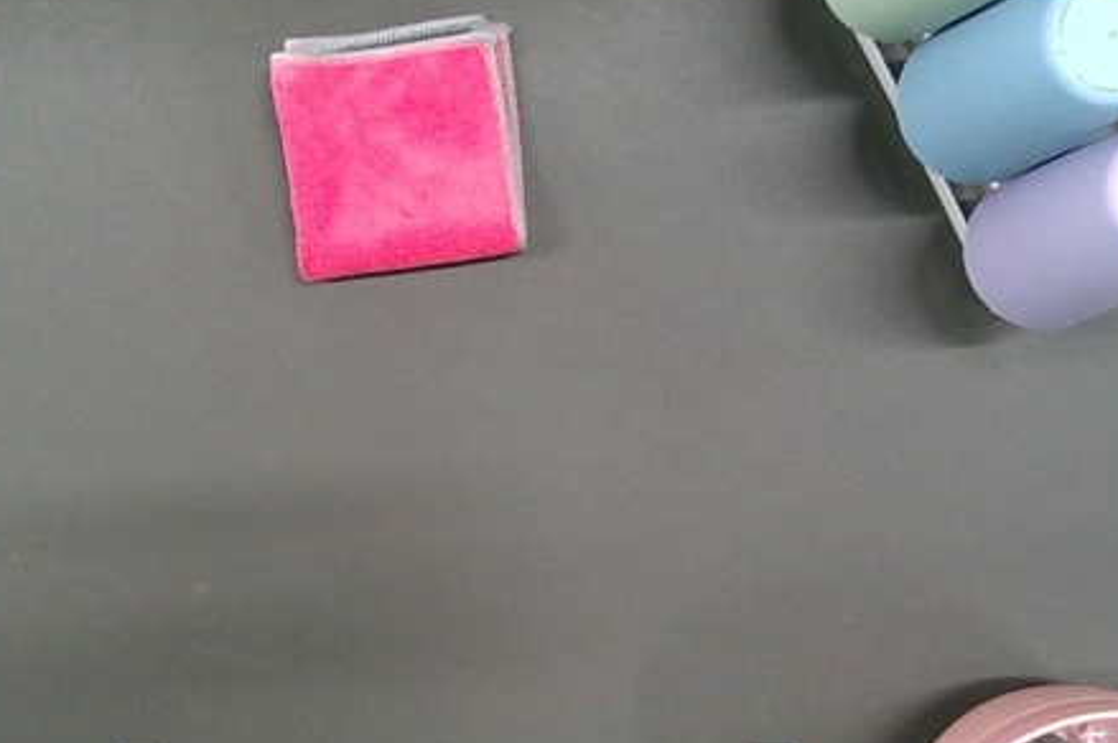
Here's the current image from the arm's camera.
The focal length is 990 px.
The camera is separated from the pink cloth at pixel (x=398, y=118) by 50.6 centimeters.
Edge to edge, the pink cloth at pixel (x=398, y=118) spans 11.9 centimeters.
